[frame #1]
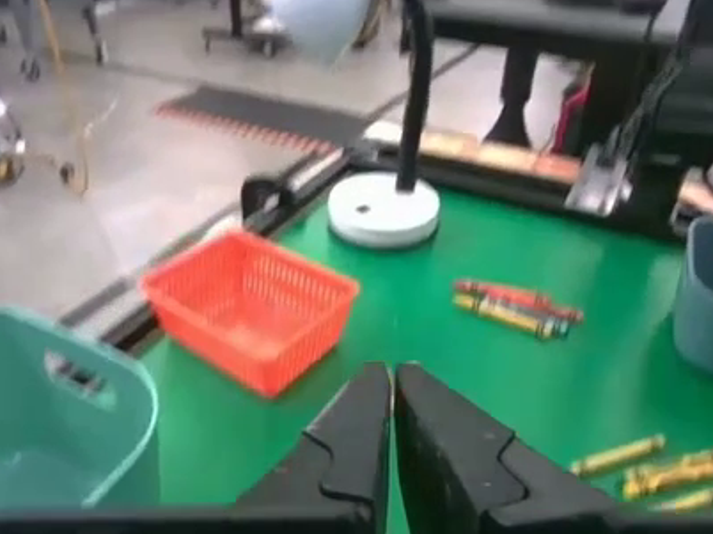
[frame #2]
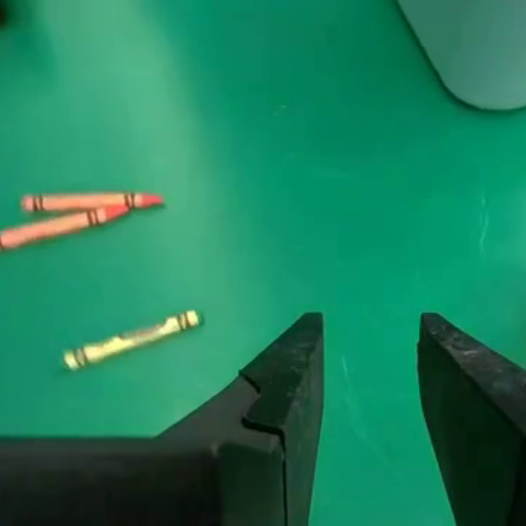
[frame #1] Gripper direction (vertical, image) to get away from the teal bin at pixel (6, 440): up.
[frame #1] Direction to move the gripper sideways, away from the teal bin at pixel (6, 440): right.
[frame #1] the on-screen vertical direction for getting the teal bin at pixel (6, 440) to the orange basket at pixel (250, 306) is up
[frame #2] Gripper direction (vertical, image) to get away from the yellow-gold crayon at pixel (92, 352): up.
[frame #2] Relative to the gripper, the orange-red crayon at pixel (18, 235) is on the left.
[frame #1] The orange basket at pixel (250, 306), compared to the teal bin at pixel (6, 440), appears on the right side in the image.
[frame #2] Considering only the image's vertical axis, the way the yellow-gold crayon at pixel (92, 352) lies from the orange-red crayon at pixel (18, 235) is down.
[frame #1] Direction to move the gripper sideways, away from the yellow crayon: left.
